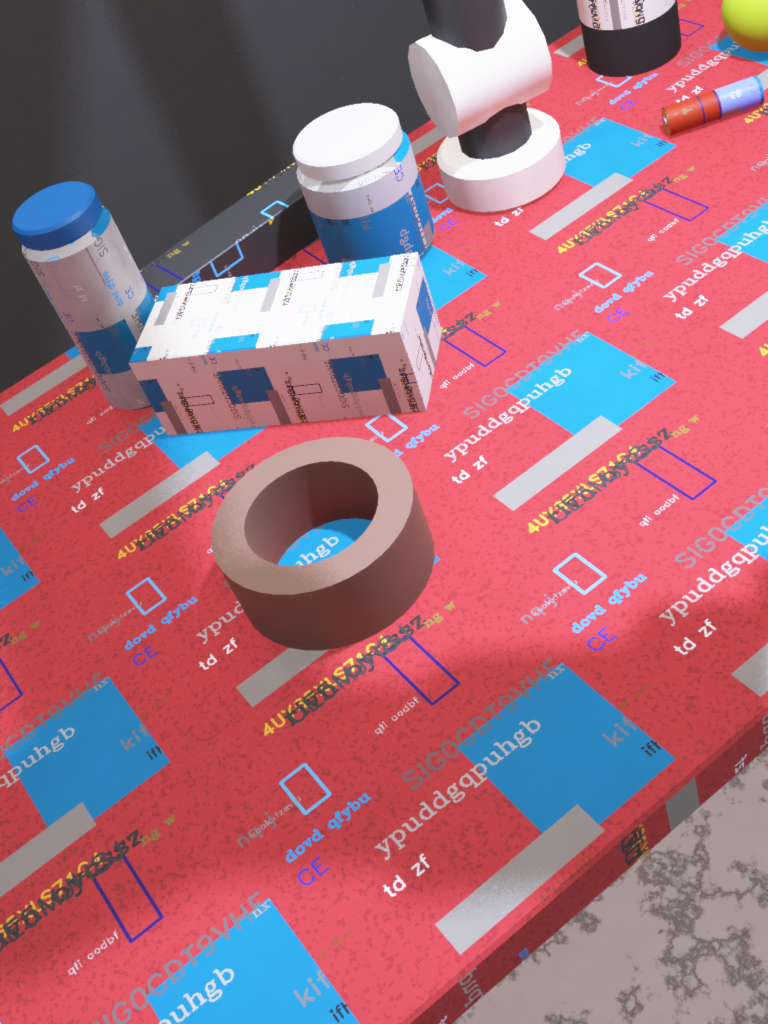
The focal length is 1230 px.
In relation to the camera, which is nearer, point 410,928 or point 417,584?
point 410,928

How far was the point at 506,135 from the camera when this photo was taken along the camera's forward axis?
87.0 cm

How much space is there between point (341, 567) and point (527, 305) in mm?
273

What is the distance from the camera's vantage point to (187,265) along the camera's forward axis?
35.04 inches

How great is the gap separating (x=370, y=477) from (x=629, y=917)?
878mm

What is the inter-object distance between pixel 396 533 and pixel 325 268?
23.1 cm

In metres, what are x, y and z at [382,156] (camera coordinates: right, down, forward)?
(-0.001, -0.236, 0.819)

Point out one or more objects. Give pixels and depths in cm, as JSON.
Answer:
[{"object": "battery", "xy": [712, 105], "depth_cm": 88.6}, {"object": "box", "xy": [290, 346], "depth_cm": 74.6}]

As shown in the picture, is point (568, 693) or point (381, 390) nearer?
point (568, 693)

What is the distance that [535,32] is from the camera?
0.831 meters

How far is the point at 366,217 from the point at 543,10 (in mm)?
686

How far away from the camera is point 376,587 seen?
0.637 meters

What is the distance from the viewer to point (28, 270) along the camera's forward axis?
1.189 metres

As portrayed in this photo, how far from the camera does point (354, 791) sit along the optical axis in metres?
0.593

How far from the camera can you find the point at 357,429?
30.51 inches

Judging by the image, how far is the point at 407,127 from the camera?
1360 millimetres

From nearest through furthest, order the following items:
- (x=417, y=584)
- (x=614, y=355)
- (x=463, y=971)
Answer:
(x=463, y=971) < (x=417, y=584) < (x=614, y=355)

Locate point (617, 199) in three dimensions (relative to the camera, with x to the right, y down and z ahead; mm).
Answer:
(164, -220, 867)
